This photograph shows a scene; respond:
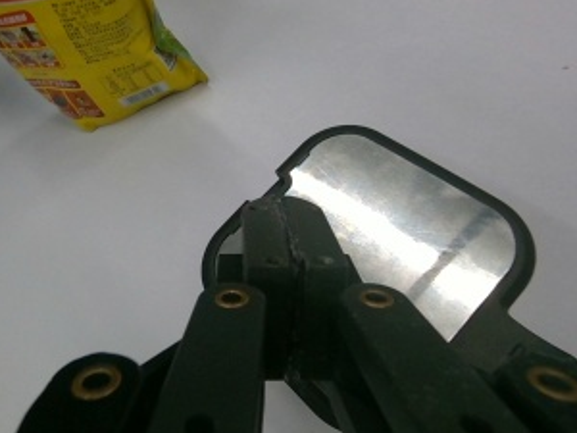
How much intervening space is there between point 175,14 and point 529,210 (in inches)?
11.47

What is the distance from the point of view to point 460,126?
0.753 feet

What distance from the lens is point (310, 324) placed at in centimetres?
8.3

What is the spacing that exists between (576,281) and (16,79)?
419mm

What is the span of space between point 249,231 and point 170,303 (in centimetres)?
14.1

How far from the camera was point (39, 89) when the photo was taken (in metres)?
0.262

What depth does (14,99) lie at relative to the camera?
33.3 centimetres

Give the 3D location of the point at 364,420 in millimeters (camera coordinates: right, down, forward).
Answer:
(12, 32, 67)

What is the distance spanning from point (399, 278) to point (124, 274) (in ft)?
0.500

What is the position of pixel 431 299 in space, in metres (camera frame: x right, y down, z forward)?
(0.055, 0.032, 0.168)

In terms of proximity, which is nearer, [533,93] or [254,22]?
[533,93]

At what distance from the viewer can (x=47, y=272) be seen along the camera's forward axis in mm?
248

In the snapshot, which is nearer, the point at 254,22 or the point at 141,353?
the point at 141,353

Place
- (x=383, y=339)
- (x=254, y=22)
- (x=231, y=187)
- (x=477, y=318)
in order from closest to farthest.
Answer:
(x=383, y=339)
(x=477, y=318)
(x=231, y=187)
(x=254, y=22)

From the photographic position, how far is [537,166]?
0.210 m

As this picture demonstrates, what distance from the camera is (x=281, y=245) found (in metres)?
0.091

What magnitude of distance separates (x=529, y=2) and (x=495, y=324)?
0.650 ft

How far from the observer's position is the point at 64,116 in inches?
12.09

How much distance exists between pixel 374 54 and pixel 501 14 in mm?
74

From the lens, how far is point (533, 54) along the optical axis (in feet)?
0.785

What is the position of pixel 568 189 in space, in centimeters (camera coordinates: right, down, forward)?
(12.6, -1.2, 20.2)

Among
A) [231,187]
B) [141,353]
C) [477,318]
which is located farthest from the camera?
[231,187]
